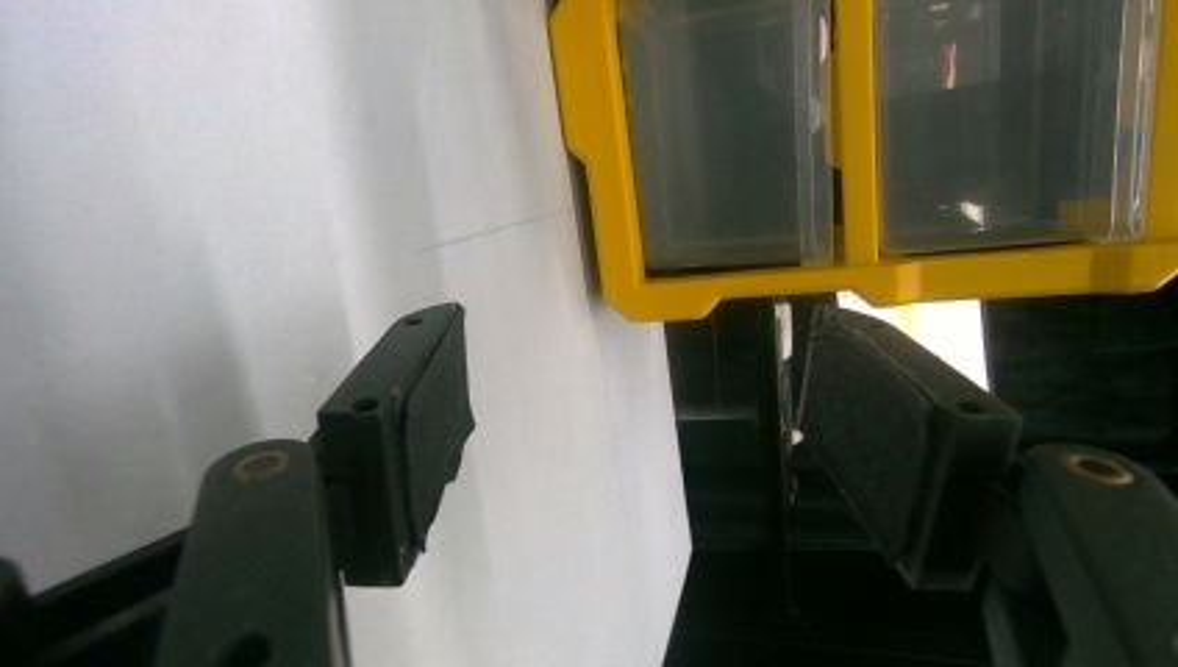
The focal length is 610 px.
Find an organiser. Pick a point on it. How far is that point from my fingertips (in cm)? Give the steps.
Where the fingertips would meet: pixel (635, 368), depth ~ 11.2 cm
Organiser: pixel (723, 143), depth ~ 24.5 cm
Ahead = object depth - fingertip depth = 24.5 - 11.2 = 13.3 cm
Right of the fingertips ~ 4.6 cm
Down from the fingertips ~ -8.4 cm
Distance = sqrt(ahead**2 + right**2 + down**2) = sqrt(13.3**2 + 4.6**2 + (-8.4)**2) = 16.4 cm
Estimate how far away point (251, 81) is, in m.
0.105
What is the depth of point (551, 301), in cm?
23.1
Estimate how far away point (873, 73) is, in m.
0.219
